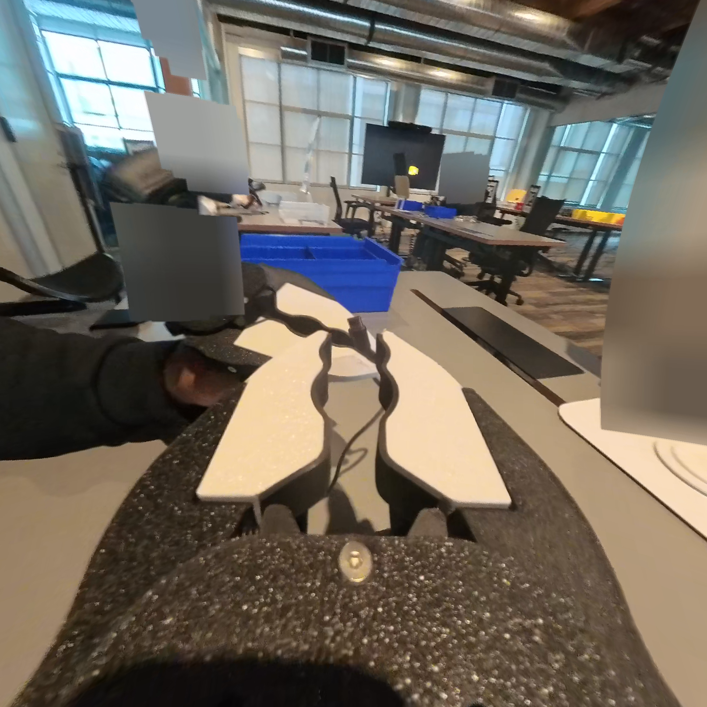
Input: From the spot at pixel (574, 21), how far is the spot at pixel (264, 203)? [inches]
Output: About 203.7 in.
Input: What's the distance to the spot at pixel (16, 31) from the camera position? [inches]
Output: Somewhere near 98.4 in.
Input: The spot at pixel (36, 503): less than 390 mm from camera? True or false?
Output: true
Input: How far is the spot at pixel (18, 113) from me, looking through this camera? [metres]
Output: Its depth is about 2.434 m.
